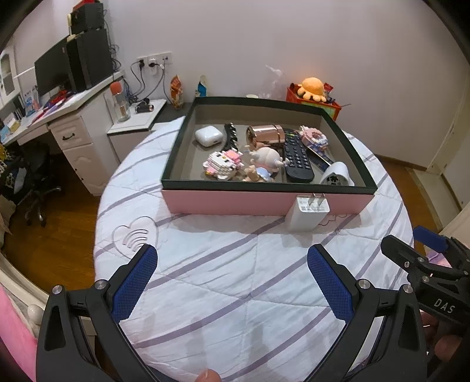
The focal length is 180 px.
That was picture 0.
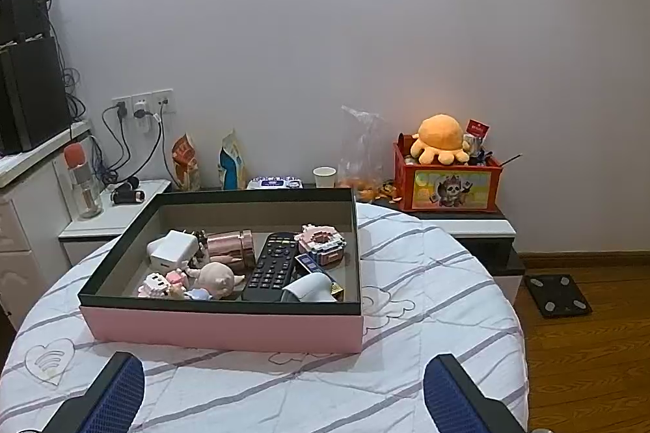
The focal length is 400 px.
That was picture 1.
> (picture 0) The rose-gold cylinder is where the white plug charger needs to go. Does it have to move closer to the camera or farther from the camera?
Farther.
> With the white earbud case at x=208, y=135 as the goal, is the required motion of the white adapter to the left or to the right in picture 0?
Left.
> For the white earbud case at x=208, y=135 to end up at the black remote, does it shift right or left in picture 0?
Right.
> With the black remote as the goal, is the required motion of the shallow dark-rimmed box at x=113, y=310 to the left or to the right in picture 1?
Right.
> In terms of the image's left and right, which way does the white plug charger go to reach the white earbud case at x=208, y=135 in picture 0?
Left.
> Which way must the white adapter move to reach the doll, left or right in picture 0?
Left.
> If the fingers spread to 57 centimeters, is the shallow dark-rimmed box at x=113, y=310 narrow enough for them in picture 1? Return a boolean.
True
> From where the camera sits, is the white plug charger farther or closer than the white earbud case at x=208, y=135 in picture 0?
Closer.
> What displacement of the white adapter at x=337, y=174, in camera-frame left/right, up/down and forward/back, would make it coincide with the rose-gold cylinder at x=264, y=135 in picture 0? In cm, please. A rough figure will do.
9 centimeters left / 6 centimeters up / 6 centimeters forward.
